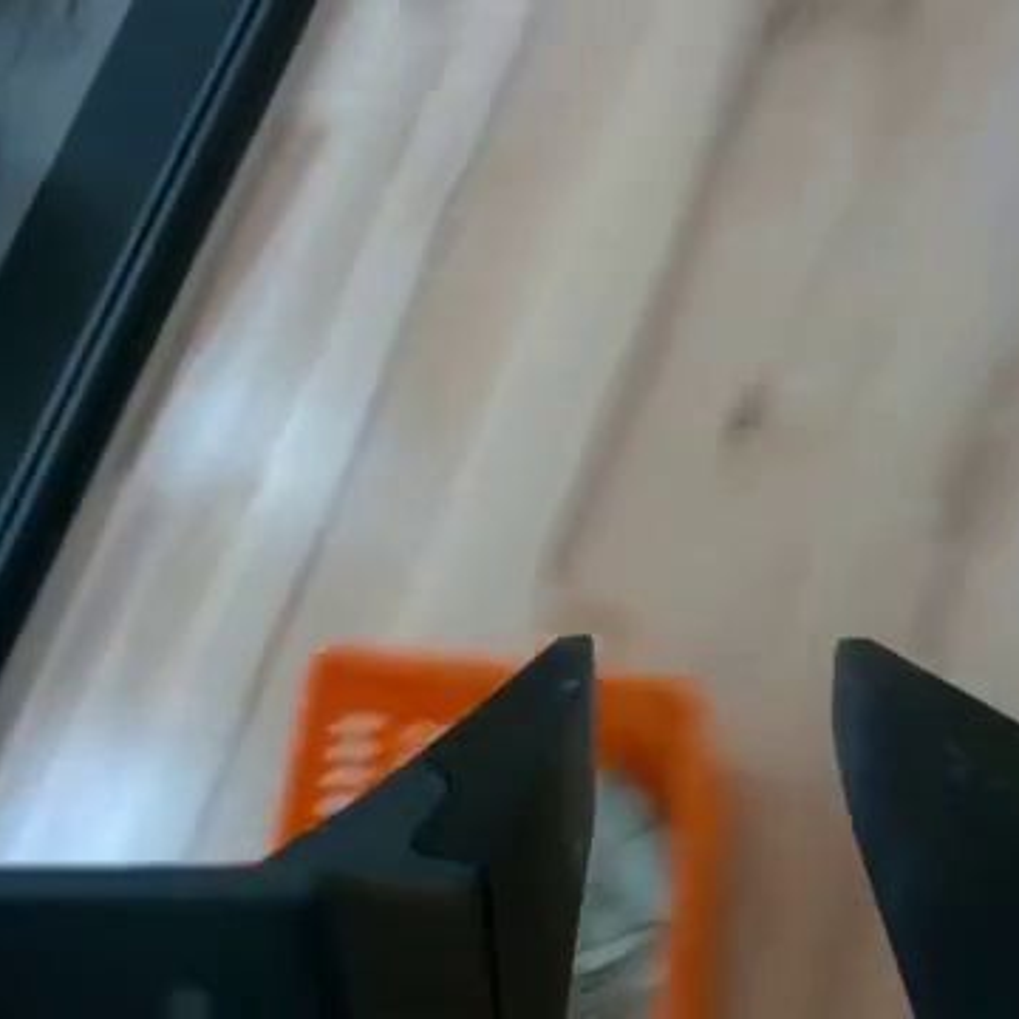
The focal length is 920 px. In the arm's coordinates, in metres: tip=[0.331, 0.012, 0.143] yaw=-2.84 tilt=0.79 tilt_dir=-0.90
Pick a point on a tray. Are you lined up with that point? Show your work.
Tray: at (689, 822)
Going straight down, the gripper lands at: (868, 785)
Offset right in the image ≈ -0.031 m
Offset up in the image ≈ -0.010 m
Image right, in the arm's axes = (cos(yaw), sin(yaw)) = (cos(-2.84), sin(-2.84)) = (-0.955, -0.297)
Image up, in the arm's axes = (-sin(yaw), cos(yaw)) = (0.297, -0.955)
Move = offset right × image right + offset up × image up = -0.031 × (-0.955, -0.297) + (-0.010) × (0.297, -0.955) = (0.027, 0.019) m
Target = tip + move = (0.331, 0.012) + (0.027, 0.019) = (0.358, 0.031) m
Distance to move = √(0.027² + 0.019²) = 0.033 m
Lined up (within 0.02 m)? 0.033 ≥ 0.02, so no
